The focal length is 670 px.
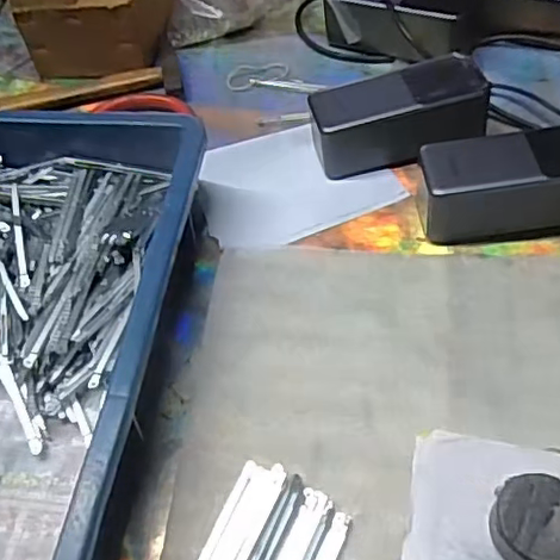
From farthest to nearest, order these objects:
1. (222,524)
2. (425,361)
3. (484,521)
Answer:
(425,361), (222,524), (484,521)

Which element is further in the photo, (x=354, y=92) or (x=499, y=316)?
(x=354, y=92)

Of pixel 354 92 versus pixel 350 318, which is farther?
pixel 354 92

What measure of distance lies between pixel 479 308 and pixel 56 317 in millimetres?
271

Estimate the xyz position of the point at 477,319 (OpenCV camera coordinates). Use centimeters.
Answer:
(12.8, 2.6, 43.6)

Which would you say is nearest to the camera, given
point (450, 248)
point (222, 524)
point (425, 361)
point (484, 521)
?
point (484, 521)

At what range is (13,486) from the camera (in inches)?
15.26

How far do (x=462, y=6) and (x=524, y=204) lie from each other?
21.1 cm

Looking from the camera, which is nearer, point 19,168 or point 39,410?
point 39,410

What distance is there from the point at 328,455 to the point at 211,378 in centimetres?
8.9

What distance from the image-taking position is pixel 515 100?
547 millimetres

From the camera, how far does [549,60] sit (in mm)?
565

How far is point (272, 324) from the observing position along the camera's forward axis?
44.6 cm

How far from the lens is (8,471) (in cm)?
39.3

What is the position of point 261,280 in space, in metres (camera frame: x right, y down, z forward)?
(-0.013, 0.000, 0.465)

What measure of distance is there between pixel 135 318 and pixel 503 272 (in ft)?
0.814

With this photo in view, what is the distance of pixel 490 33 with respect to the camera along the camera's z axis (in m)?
0.572

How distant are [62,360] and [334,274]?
186 mm

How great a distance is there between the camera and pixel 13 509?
38.0 cm

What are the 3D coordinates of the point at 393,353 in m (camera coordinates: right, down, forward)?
(0.072, 0.046, 0.427)

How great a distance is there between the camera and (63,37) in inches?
22.90

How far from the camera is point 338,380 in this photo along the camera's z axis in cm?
42.1

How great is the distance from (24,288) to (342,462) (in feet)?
0.743
